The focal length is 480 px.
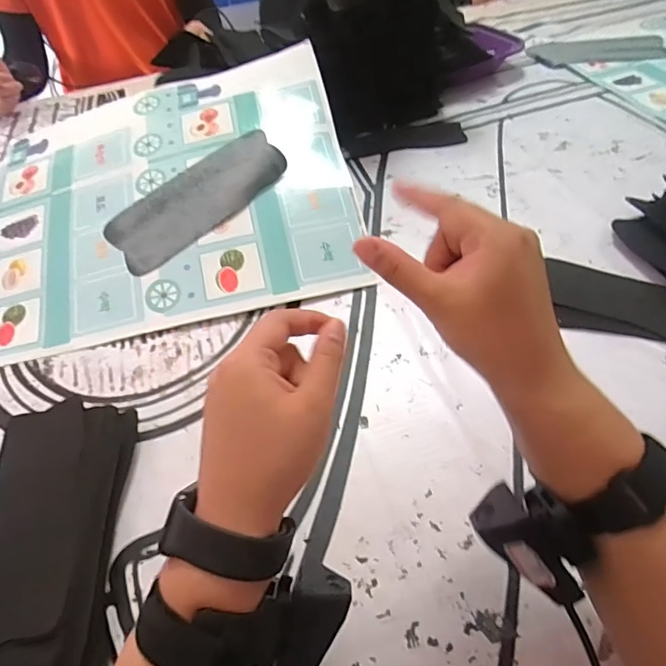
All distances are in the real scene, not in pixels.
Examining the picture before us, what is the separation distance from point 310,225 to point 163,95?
12.53 inches

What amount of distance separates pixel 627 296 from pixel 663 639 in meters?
0.365

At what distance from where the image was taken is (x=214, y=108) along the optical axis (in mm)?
652

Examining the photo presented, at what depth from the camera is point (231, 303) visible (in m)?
0.548

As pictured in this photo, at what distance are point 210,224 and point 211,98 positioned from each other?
216mm

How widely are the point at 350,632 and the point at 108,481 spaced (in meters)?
0.222

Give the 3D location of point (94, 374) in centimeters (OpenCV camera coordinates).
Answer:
(-25.1, 4.4, 50.7)

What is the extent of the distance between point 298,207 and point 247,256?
0.088 metres

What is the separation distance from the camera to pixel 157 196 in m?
0.596

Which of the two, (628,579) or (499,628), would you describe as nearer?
(628,579)

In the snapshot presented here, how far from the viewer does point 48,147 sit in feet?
2.236

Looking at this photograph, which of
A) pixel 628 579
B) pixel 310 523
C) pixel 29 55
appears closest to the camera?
pixel 628 579

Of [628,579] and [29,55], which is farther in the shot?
[29,55]

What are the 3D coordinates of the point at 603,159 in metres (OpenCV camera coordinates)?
(0.386, -0.248, 0.687)

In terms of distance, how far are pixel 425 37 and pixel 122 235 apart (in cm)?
52.6

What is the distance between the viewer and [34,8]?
109.6 cm

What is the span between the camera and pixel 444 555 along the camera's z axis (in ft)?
1.203

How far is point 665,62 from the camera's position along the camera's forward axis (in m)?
0.856

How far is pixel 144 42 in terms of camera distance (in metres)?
1.164

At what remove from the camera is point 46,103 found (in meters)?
0.975

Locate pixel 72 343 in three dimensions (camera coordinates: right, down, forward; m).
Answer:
(-0.290, 0.012, 0.537)

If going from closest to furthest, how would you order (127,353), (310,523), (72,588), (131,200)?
(72,588)
(310,523)
(127,353)
(131,200)
